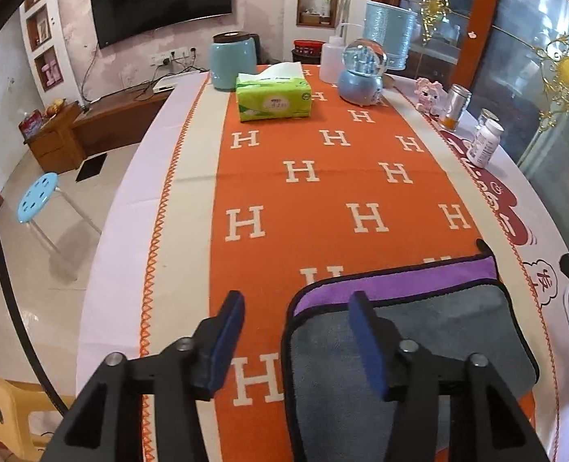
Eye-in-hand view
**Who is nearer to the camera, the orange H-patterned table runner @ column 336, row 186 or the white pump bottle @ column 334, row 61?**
orange H-patterned table runner

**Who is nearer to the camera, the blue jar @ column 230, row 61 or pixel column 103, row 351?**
pixel column 103, row 351

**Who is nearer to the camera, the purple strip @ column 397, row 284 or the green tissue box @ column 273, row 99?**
purple strip

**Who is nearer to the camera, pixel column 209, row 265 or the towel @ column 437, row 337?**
towel @ column 437, row 337

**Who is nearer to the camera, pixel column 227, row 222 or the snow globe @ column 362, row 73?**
pixel column 227, row 222

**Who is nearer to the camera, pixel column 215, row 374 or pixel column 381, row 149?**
pixel column 215, row 374

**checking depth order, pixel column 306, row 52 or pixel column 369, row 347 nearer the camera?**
pixel column 369, row 347

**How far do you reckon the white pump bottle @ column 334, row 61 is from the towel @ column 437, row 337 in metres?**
0.601

